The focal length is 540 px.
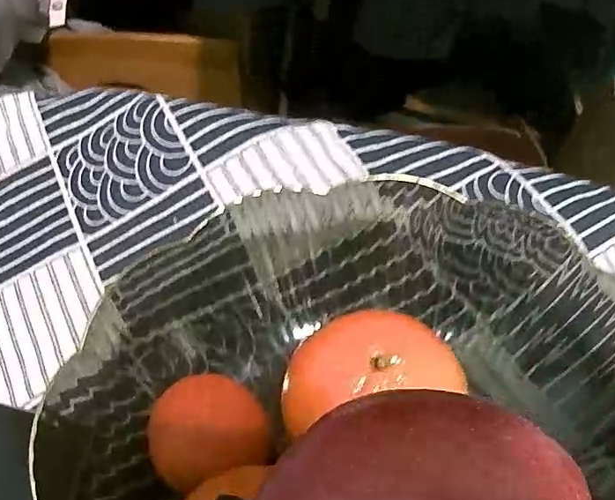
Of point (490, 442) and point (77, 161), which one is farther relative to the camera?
point (77, 161)

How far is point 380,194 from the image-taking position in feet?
0.843

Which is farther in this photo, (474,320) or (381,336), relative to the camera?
(474,320)

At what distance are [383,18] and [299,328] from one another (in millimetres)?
339

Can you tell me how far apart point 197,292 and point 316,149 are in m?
0.099

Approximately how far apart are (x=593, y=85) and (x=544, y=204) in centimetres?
38.6

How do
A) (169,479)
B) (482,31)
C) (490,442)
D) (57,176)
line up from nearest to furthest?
(490,442) < (169,479) < (57,176) < (482,31)

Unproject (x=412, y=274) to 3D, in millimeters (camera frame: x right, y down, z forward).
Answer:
(50, 11, 254)

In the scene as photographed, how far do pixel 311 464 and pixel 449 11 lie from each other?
47.7 centimetres

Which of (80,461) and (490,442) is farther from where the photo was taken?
(80,461)

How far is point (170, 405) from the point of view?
178 millimetres

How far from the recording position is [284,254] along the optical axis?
26.1cm

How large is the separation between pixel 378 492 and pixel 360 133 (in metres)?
0.246

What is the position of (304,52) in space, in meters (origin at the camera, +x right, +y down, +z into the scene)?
(-0.013, -0.278, 0.726)

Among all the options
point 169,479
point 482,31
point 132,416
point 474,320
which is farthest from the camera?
point 482,31

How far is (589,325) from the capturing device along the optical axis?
0.664 feet

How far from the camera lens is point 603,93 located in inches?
20.82

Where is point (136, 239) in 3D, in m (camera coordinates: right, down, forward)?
(-0.089, -0.008, 0.271)

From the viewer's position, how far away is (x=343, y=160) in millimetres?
284

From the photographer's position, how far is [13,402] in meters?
0.217

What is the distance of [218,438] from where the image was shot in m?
0.171

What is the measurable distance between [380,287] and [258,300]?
0.186 ft

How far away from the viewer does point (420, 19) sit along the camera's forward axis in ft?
1.508
